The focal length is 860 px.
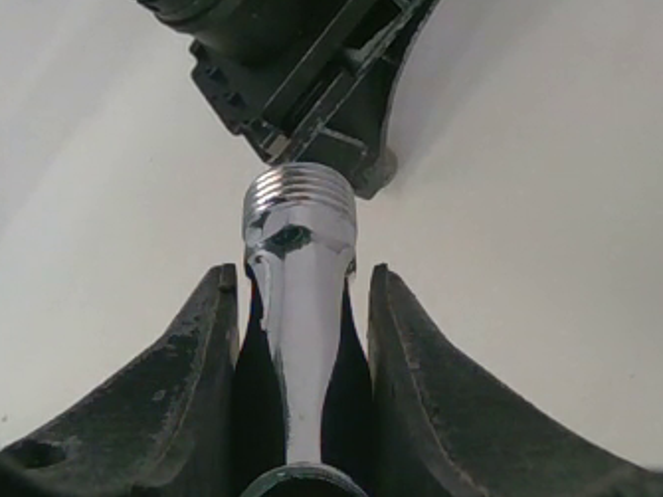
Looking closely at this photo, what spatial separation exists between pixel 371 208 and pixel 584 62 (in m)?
0.123

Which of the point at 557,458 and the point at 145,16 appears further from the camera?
the point at 145,16

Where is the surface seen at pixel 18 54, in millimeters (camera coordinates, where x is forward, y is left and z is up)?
(599, 224, 139)

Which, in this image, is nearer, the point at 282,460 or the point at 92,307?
the point at 282,460

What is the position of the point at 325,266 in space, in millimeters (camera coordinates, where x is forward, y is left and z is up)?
(131, 1, -3)

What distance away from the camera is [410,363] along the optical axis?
0.101 meters

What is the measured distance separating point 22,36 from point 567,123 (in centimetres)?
40.4

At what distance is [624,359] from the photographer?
34.5 centimetres

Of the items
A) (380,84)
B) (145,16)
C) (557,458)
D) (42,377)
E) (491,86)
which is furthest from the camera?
(145,16)

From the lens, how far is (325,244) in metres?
0.133

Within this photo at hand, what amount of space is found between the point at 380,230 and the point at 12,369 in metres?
0.229

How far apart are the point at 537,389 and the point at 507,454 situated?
291mm

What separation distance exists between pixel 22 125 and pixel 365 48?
0.323 m

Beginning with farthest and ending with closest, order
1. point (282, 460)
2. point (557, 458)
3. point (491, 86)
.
1. point (491, 86)
2. point (282, 460)
3. point (557, 458)

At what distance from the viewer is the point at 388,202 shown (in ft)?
1.373

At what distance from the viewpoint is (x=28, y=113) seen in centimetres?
56.7

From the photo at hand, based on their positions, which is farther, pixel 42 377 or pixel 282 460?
pixel 42 377

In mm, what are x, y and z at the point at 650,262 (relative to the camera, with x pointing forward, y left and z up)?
(354, -131, -5)

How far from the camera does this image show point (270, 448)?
11.2cm

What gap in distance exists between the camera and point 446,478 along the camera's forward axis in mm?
68

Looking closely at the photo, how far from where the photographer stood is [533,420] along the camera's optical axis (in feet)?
0.283

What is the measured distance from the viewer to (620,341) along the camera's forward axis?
1.140 feet
